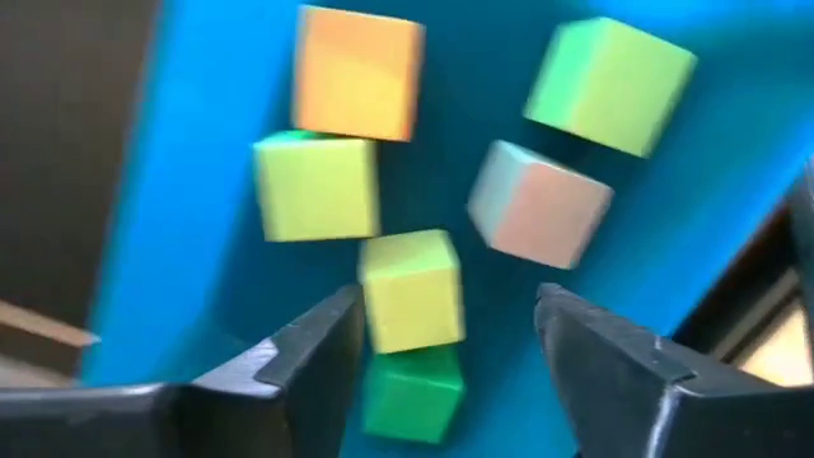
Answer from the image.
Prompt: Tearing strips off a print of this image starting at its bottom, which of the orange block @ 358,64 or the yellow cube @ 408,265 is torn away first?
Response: the yellow cube

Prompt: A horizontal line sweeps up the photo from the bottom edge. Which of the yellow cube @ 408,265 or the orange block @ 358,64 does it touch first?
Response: the yellow cube

